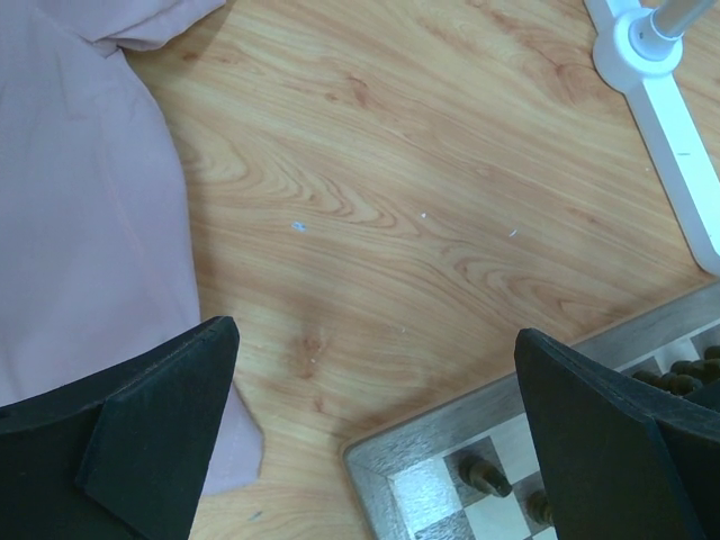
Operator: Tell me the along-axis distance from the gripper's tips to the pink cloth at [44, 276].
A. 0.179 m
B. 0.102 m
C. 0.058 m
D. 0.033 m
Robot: C
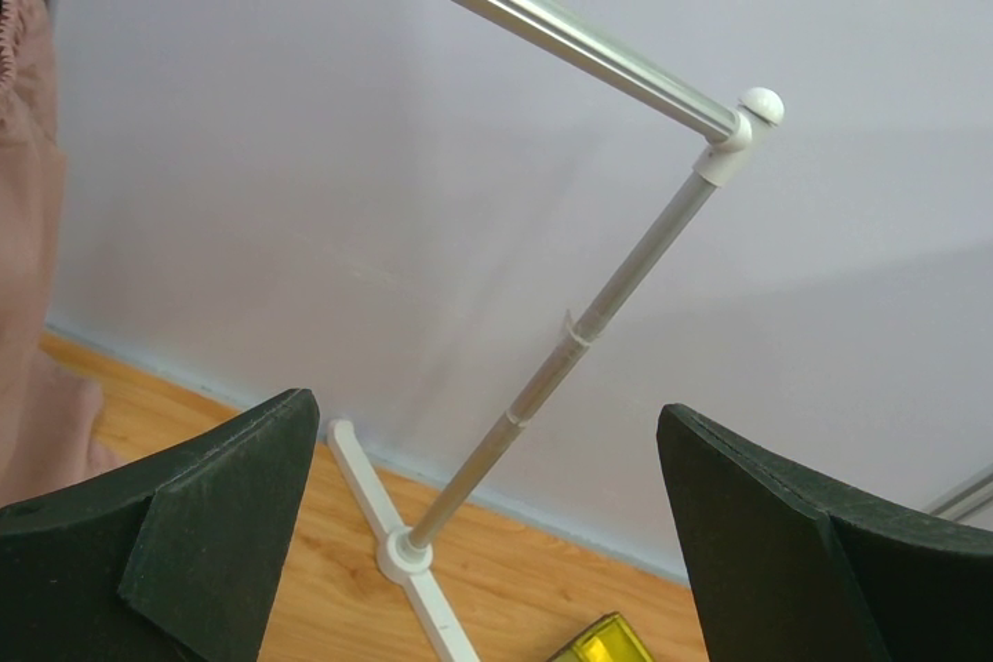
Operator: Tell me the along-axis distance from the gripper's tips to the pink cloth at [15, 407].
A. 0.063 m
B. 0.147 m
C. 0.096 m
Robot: B
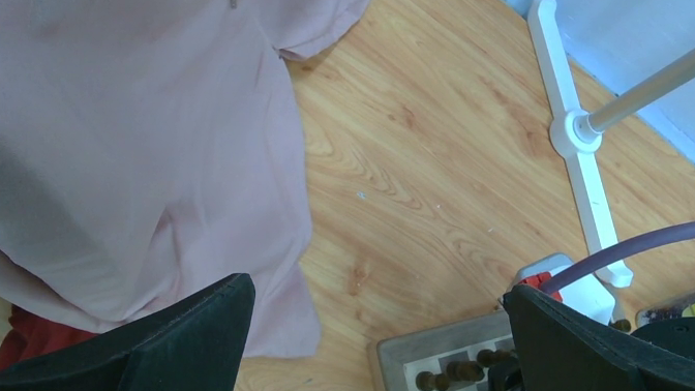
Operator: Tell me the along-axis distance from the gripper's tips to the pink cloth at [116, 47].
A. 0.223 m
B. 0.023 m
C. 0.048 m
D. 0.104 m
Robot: D
